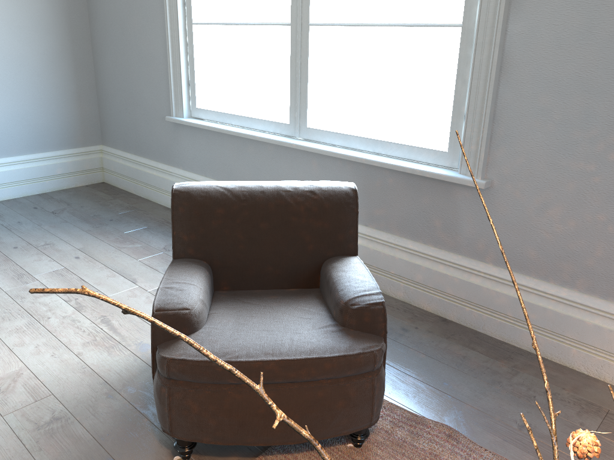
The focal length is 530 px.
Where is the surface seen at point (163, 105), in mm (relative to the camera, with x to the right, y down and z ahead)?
(-1151, -970, 4262)

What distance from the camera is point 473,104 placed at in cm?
247

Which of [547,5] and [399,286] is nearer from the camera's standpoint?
[547,5]

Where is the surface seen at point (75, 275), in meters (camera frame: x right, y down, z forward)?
(-1.40, 0.30, 3.21)

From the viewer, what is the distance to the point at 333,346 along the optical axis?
1.73m

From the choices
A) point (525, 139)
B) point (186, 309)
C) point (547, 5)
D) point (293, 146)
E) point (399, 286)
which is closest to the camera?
point (186, 309)

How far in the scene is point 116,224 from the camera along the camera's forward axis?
4.06 metres

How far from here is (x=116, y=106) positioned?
4787mm

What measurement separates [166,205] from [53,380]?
240 centimetres

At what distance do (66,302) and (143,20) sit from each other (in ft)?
7.89

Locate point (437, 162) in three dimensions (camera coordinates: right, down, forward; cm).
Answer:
(67, -33, 273)

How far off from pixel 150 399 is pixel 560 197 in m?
1.93

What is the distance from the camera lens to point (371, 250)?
10.1 ft

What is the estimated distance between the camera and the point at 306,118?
3284mm

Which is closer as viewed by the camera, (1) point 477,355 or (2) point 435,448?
(2) point 435,448

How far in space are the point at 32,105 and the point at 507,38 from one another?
13.0ft

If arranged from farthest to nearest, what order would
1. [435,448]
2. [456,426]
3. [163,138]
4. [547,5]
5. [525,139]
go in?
[163,138]
[525,139]
[547,5]
[456,426]
[435,448]

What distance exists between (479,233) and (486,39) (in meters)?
0.91

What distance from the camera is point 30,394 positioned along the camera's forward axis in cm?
216

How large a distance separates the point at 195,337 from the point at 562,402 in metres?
1.53

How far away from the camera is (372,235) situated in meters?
3.06

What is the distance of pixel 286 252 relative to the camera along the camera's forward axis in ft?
7.39

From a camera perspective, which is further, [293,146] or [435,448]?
[293,146]
